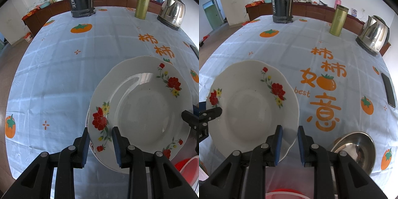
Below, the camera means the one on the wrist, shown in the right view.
Q1. What's the depth to the tablecloth at <307, 50> in centimetres? Answer in JSON.
A1. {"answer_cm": 29.1}

Q2. What is the depth value of pixel <293, 32> in centimetres? Answer in JSON.
A2. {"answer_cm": 34.9}

Q3. between pixel <308, 35> and pixel <259, 78> which is further from camera
Answer in JSON.
A3. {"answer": "pixel <308, 35>"}

Q4. how far the tablecloth at <307, 50> from pixel <293, 32>
Answer in centimetres. Answer in JSON.
A4. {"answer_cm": 16.0}

Q5. From the camera's point of view, is pixel <351, 54> more than 15 cm away? Answer in JSON.
A5. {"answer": true}

